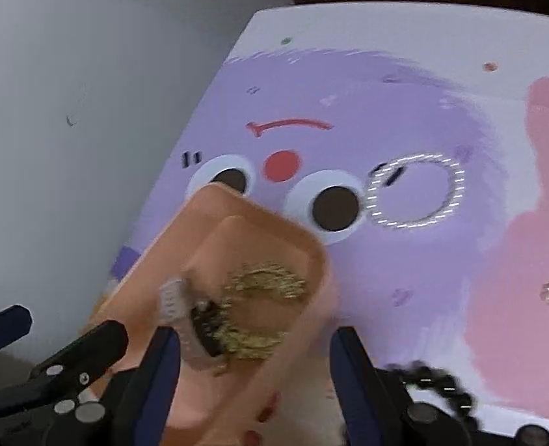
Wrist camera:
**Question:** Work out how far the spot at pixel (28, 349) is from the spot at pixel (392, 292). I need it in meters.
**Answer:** ~0.808 meters

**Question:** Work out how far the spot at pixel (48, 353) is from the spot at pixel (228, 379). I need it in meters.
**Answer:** ~0.732 meters

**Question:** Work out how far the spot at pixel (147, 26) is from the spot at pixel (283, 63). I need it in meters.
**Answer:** ~0.663 meters

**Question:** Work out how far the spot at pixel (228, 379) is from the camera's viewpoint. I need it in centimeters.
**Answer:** ~25.9 centimeters

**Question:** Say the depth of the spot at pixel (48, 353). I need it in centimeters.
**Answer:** ~77.2 centimeters

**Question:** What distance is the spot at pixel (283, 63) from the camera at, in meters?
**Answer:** ~0.412 meters

